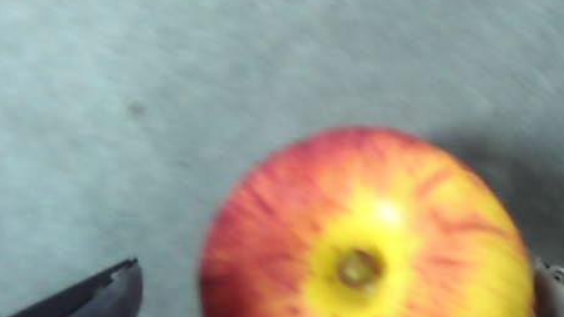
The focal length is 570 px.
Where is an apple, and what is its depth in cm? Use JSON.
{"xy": [366, 273], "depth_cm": 10.3}
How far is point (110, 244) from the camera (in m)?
0.185
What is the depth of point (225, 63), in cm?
18.8
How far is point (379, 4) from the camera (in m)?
0.180
